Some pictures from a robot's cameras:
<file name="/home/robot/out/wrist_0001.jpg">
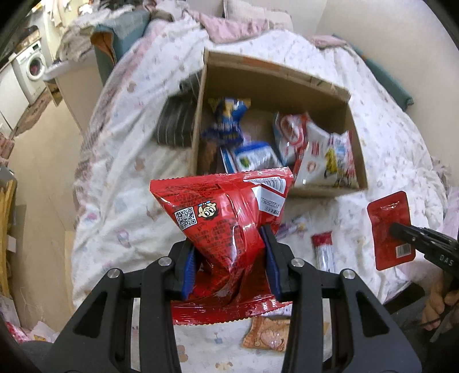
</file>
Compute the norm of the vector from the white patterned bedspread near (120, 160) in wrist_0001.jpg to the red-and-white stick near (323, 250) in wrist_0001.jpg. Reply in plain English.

That's roughly 0.383 m.

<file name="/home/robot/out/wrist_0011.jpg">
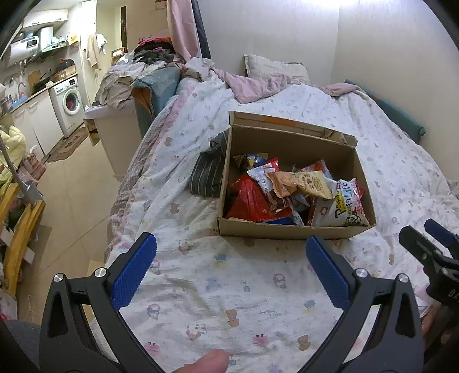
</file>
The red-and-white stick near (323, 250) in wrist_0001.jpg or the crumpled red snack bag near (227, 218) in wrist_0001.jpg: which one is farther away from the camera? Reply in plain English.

The red-and-white stick lies farther out.

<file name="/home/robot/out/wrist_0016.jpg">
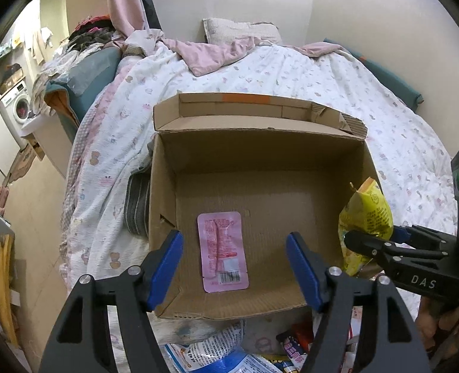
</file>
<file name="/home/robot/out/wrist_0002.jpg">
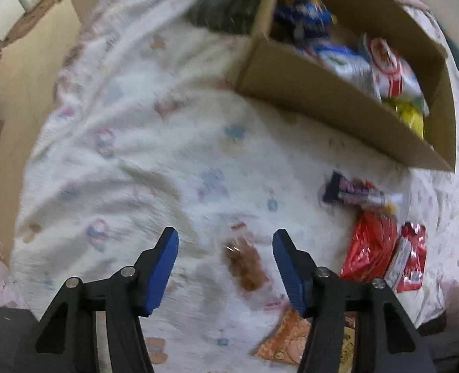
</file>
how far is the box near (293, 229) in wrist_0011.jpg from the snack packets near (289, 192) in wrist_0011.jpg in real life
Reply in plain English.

~0.055 m

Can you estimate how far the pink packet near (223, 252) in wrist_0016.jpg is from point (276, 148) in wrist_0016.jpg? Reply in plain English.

About 0.153 m, straight-line.

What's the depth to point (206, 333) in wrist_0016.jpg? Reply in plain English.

It's 0.172 m away.

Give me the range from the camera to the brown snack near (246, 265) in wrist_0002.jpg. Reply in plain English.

That's 0.146 m.

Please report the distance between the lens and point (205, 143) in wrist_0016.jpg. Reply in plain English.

I'd say 0.206 m.

